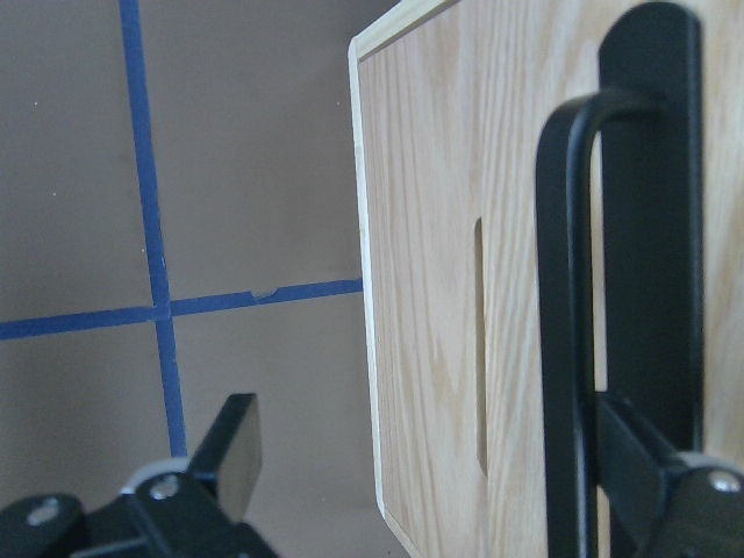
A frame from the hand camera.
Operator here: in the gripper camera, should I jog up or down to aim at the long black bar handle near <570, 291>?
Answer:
Up
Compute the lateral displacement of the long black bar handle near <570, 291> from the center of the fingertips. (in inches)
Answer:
Right by 1.4 inches
